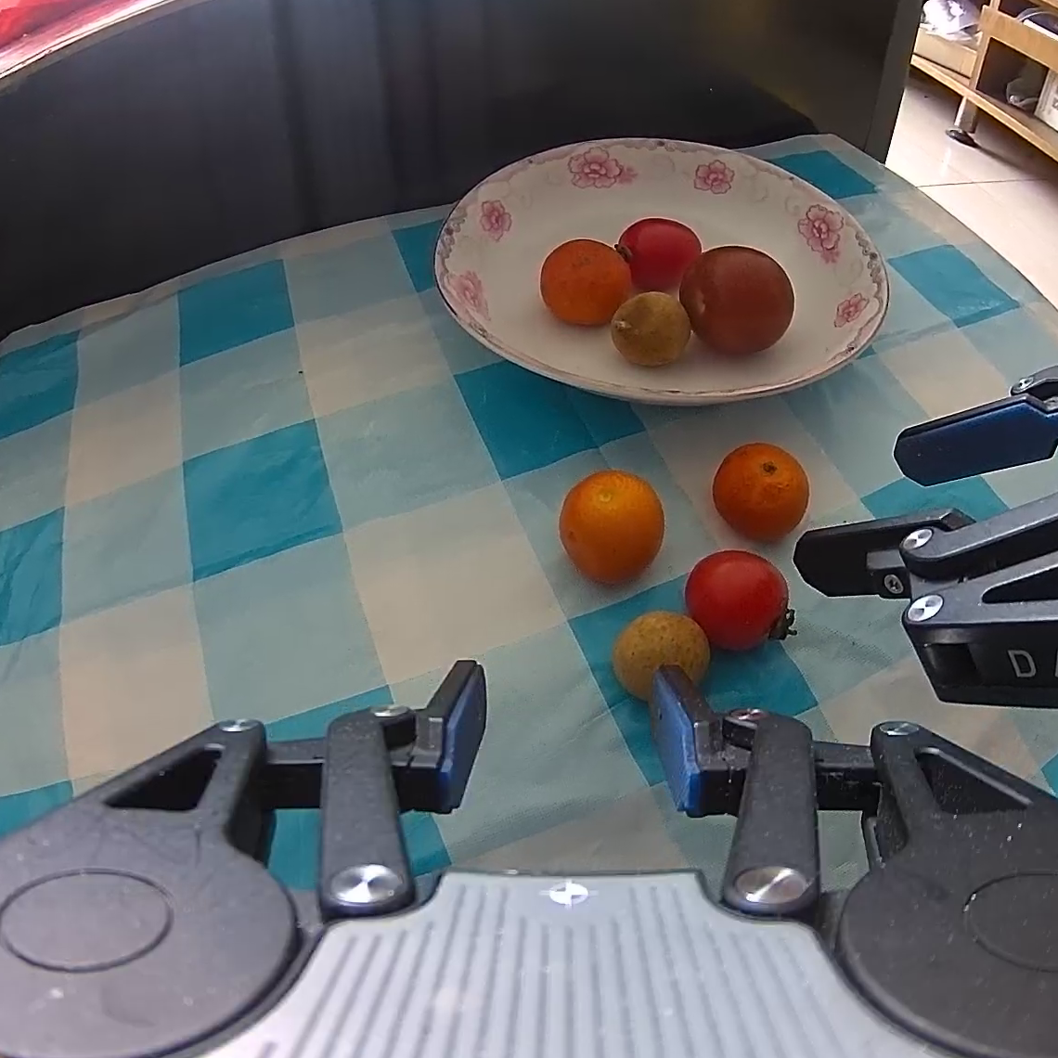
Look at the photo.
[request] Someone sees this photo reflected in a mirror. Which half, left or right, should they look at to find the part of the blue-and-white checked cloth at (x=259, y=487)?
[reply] Right
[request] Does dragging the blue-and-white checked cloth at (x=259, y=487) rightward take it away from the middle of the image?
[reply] No
